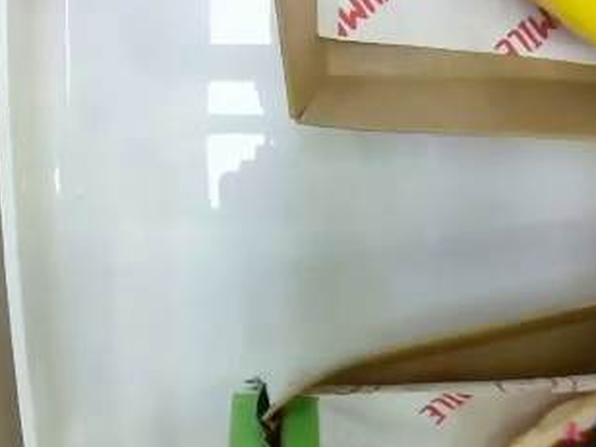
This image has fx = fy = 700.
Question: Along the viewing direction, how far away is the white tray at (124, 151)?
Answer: approximately 158 mm

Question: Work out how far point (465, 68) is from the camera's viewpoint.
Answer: approximately 152 mm

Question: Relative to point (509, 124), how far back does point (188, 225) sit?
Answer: approximately 29 mm

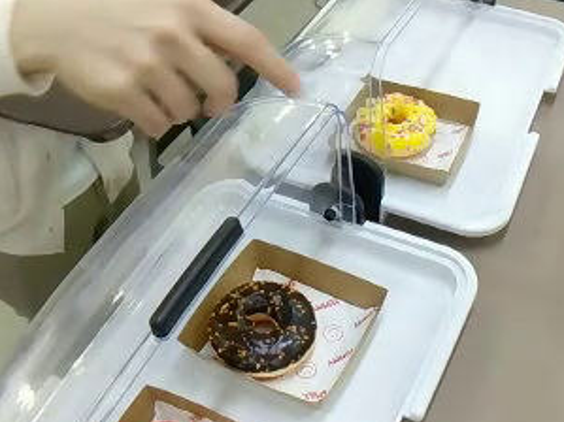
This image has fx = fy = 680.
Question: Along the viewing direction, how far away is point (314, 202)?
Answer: approximately 659 mm

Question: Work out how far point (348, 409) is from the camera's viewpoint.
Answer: approximately 544 mm

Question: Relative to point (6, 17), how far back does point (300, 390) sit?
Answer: approximately 207 mm

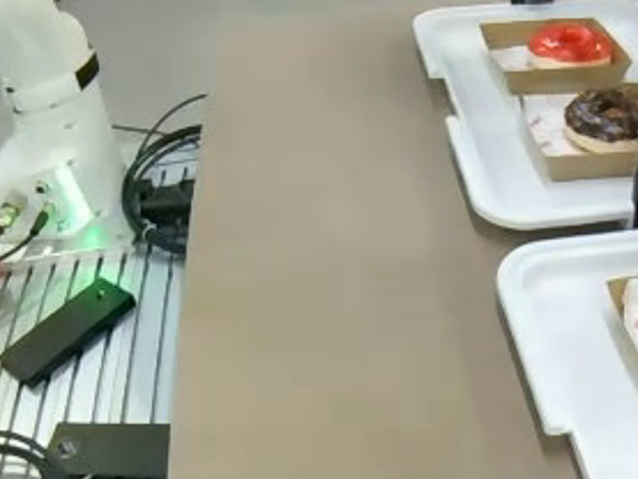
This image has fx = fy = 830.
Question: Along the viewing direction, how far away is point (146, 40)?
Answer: approximately 3231 mm

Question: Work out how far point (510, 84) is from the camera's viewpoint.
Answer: approximately 838 mm

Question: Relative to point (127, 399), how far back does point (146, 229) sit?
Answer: approximately 179 mm

